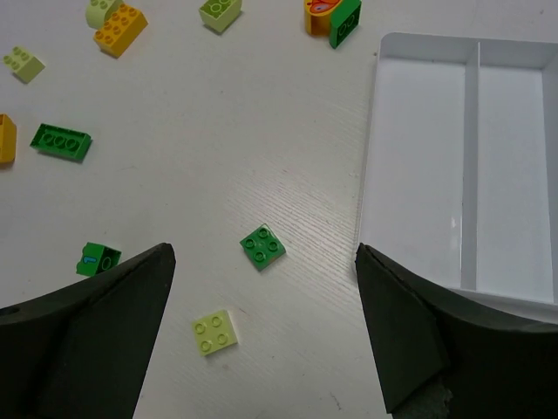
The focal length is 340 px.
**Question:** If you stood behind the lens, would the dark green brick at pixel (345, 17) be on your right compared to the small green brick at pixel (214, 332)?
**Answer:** yes

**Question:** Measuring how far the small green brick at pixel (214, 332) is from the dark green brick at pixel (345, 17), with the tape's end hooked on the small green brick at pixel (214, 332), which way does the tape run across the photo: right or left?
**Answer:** right

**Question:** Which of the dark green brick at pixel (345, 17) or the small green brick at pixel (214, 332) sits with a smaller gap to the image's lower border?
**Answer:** the small green brick

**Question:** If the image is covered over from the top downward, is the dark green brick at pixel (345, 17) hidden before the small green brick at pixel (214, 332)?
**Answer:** yes

